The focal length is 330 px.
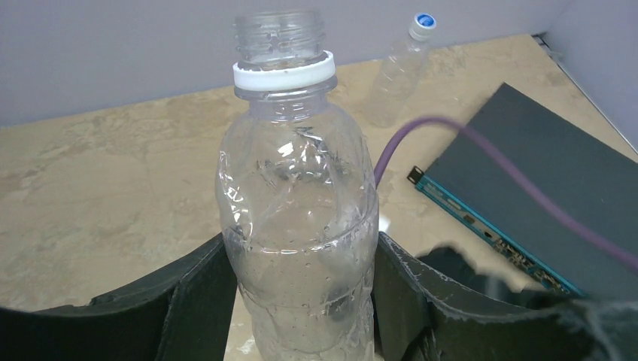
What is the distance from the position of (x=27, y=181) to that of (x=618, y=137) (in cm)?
106.7

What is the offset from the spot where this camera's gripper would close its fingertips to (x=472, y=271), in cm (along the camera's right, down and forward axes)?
(9.9, 3.1, 5.0)

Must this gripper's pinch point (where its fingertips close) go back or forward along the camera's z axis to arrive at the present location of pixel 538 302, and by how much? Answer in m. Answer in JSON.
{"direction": "forward", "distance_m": 0.083}

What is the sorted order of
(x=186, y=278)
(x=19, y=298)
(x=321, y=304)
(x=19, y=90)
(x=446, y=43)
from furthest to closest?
1. (x=446, y=43)
2. (x=19, y=90)
3. (x=19, y=298)
4. (x=321, y=304)
5. (x=186, y=278)

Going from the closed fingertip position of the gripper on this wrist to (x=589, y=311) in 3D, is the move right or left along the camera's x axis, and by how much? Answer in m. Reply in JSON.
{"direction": "right", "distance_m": 0.035}

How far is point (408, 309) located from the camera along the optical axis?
0.082 meters

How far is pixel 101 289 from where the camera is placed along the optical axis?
1.442 ft

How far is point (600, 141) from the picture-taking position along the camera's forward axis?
575 millimetres

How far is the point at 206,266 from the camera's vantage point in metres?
0.102

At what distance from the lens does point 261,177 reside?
0.096m

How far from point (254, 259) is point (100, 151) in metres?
0.564

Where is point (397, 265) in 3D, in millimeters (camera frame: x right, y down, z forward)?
(23, 25, 99)

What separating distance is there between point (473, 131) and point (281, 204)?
55.1 centimetres

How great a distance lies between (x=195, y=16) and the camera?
0.501 m

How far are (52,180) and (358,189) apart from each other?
599 millimetres

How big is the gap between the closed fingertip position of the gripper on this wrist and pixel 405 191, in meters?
0.425

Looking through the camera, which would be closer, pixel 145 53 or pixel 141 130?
pixel 145 53

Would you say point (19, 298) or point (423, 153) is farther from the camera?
point (423, 153)

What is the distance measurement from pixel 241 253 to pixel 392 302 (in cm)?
5.1

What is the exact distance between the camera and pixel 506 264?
501 millimetres

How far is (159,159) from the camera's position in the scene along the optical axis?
21.27 inches

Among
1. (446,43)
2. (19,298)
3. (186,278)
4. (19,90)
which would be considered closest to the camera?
(186,278)

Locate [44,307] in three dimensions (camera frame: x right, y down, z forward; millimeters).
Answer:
(-368, 166, 424)

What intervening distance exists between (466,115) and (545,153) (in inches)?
6.06

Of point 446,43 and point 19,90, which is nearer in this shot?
point 19,90

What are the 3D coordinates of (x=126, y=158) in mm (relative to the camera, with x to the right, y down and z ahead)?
(-328, -39, 536)

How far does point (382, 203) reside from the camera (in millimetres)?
534
